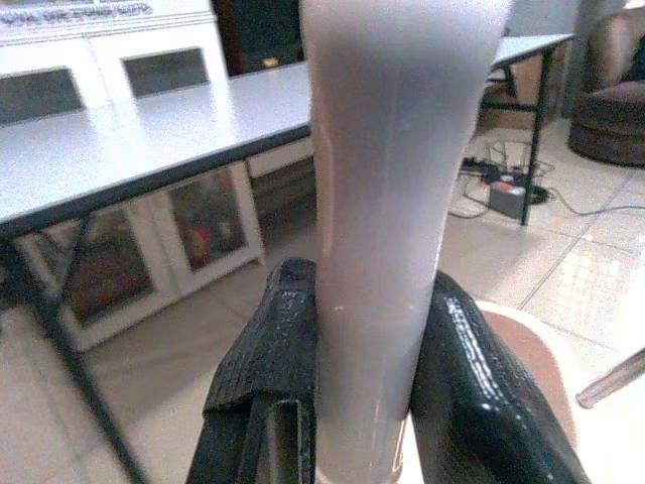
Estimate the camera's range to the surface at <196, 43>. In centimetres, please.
About 115.3cm.
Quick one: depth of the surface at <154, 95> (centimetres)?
About 105.3cm.
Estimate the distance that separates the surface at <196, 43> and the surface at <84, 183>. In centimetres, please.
About 85.1cm.
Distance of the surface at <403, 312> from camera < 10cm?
Yes.
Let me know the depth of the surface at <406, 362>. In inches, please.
About 2.9in.
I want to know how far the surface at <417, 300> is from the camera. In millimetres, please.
About 67mm.
